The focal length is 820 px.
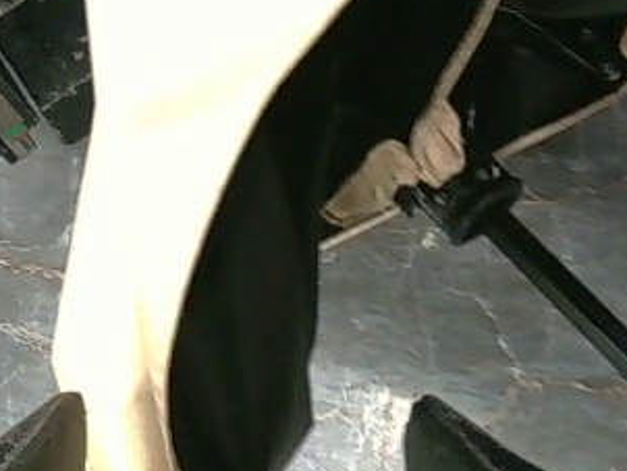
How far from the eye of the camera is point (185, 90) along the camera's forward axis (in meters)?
0.114

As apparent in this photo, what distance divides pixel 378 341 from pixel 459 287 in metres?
0.027

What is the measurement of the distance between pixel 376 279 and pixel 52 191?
124 millimetres

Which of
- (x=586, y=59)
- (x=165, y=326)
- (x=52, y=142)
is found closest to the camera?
(x=165, y=326)

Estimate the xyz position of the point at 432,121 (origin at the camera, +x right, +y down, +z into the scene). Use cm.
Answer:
(2.2, -2.1, 15.8)

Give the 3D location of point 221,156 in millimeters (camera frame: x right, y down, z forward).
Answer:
(-12, -10, 106)

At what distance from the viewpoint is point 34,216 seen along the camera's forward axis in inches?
11.16

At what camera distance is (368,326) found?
0.225 metres

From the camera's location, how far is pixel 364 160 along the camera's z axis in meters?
0.160

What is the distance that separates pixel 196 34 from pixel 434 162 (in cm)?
6.4

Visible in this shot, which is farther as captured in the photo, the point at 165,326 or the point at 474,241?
the point at 474,241

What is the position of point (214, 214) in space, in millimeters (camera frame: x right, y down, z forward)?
(-13, -3, 110)

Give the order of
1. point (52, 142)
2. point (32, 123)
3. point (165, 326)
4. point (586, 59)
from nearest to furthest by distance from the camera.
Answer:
point (165, 326) → point (586, 59) → point (32, 123) → point (52, 142)

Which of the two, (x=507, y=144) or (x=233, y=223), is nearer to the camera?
(x=233, y=223)

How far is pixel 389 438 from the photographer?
0.220 meters

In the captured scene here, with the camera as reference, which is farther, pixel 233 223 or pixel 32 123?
pixel 32 123

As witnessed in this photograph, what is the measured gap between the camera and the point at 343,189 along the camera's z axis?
16.6cm

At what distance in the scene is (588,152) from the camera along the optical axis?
20.2 cm

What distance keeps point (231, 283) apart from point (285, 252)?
11 mm

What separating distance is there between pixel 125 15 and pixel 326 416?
137 mm

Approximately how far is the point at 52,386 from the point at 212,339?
0.589 ft

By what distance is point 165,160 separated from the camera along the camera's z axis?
114 millimetres

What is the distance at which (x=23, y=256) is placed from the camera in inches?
11.22
